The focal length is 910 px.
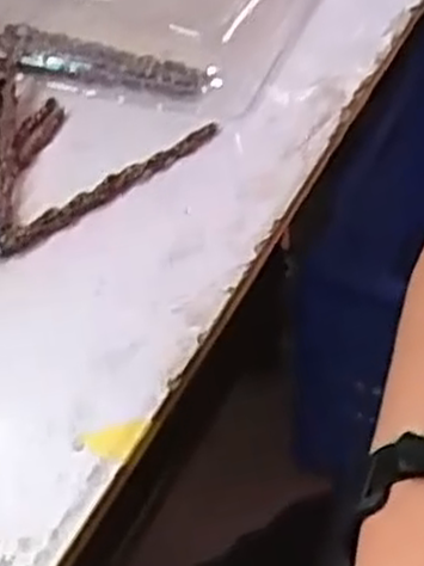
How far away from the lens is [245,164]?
1.757 ft

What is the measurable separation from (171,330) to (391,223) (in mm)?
883

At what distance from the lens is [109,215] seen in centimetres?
51.5

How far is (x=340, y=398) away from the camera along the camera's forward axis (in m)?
1.139

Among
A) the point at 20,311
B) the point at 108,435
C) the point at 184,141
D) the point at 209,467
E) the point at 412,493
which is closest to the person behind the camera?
the point at 412,493

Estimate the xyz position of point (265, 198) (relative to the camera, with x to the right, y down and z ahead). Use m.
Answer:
(0.030, -0.048, 0.519)

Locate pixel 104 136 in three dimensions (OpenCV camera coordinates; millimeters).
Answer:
(-67, -90, 562)

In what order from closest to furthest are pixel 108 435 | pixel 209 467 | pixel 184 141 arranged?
pixel 108 435, pixel 184 141, pixel 209 467

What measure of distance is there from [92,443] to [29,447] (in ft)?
0.101

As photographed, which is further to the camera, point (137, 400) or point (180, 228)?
point (180, 228)

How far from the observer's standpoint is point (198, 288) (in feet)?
1.570

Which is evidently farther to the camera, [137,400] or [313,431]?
[313,431]

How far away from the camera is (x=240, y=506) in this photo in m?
1.132

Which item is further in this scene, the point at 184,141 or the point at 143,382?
the point at 184,141

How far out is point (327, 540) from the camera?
50.5 cm

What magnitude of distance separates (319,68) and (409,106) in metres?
0.616

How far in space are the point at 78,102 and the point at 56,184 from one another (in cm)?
7.5

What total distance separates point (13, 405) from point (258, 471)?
750 mm

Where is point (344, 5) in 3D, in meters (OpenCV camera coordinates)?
(0.094, -0.197, 0.659)

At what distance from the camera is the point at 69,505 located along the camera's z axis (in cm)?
39.9

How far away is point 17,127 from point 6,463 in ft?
0.754

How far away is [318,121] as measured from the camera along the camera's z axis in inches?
22.12

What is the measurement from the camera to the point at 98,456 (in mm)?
412
